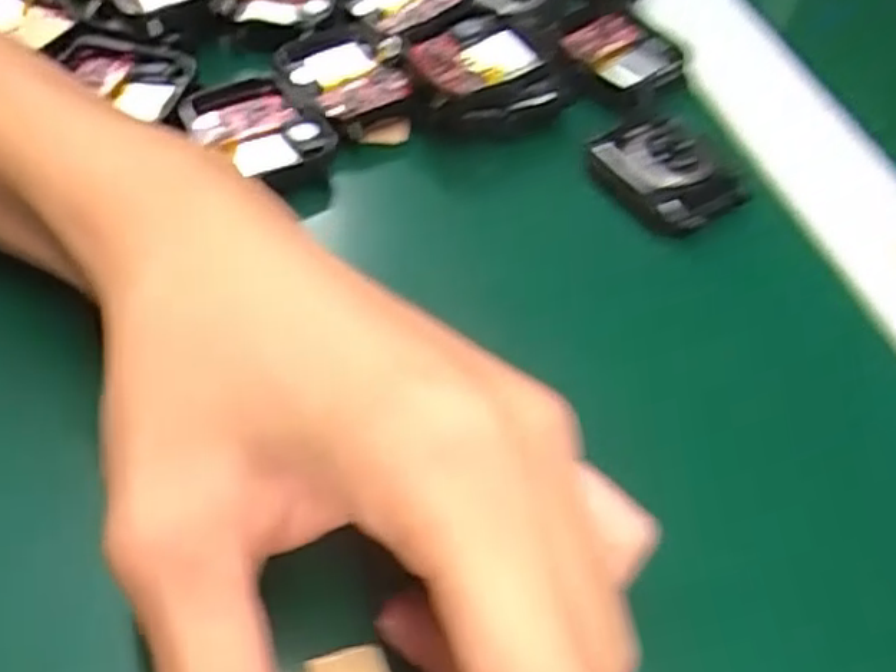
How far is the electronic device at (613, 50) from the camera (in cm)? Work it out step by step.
Opposite edges: (559, 52), (682, 53)
Physical size ≈ 4.2 cm
Apparent size = √((682 − 559)² + (53 − 52)²) = 123 px
Focal length ≈ 880 px
Depth = focal length × physical size ÷ apparent size = 880 × 4.2 ÷ 123 = 30.0 cm
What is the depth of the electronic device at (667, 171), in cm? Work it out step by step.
Opposite edges: (616, 128), (711, 222)
Physical size ≈ 4.1 cm
Apparent size = √((711 − 616)² + (222 − 128)²) = 134 px
Depth = focal length × physical size ÷ apparent size = 880 × 4.1 ÷ 134 = 26.9 cm
